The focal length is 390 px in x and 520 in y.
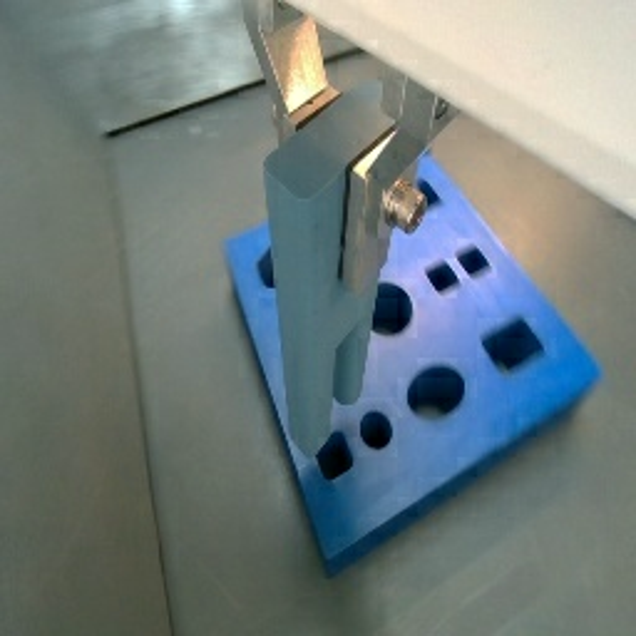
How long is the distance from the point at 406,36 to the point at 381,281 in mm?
264

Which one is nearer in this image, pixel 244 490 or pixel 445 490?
pixel 445 490

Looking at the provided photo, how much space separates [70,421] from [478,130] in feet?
1.693

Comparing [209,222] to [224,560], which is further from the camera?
[209,222]

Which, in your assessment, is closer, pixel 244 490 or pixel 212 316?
pixel 244 490

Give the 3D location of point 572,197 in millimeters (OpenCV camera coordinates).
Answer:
(301, -106, 442)

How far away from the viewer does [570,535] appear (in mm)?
281

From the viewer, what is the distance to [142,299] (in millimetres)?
399

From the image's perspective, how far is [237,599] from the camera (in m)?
0.271

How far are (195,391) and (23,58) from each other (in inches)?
15.98

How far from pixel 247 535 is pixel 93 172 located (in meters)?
0.377

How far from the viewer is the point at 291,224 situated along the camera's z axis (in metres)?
0.122

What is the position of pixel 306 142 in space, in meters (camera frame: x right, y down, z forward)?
(-0.001, -0.042, 0.123)

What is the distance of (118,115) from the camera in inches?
21.00

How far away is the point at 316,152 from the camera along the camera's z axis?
12.1 centimetres

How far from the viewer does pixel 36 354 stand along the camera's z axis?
28.9 centimetres

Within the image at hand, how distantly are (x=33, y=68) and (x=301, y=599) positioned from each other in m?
0.556

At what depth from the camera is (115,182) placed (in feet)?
1.600

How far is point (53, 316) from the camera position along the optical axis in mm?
318

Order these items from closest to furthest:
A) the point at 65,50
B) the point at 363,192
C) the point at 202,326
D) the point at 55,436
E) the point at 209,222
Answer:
1. the point at 363,192
2. the point at 55,436
3. the point at 202,326
4. the point at 209,222
5. the point at 65,50

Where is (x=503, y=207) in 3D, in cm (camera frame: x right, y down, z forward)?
(21.9, -9.7, 43.9)

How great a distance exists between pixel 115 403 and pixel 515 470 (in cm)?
32.4

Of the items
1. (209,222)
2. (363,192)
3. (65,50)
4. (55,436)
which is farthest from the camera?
(65,50)
